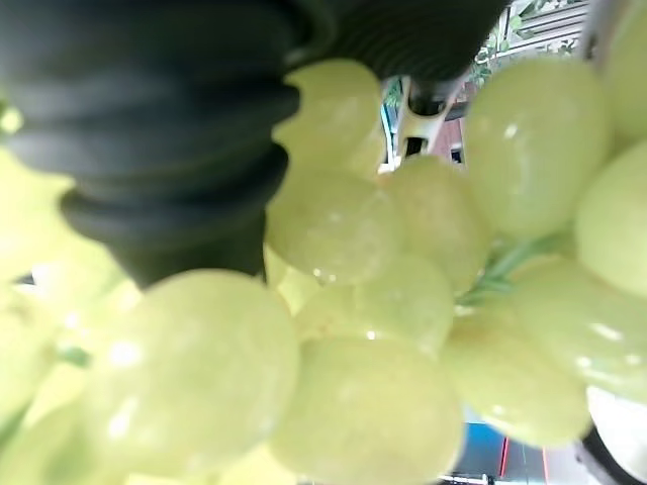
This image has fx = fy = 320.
1. Identify whichever of the point at (471,384) and the point at (189,265) lies farther from the camera.
The point at (471,384)
2. distance camera the point at (476,38)
I need it in mm.
About 85 millimetres
3. distance the point at (327,345) and the point at (471,384)
I need it in mm.
About 39 millimetres
4. Any idea how far the point at (173,279) is from the point at (445,426)? I need it in mm.
About 65 millimetres
5. Depth estimate for the point at (173,279), please. I need it in mm.
About 62 millimetres
6. Estimate depth: the point at (445,426). I need it in mm.
About 69 millimetres
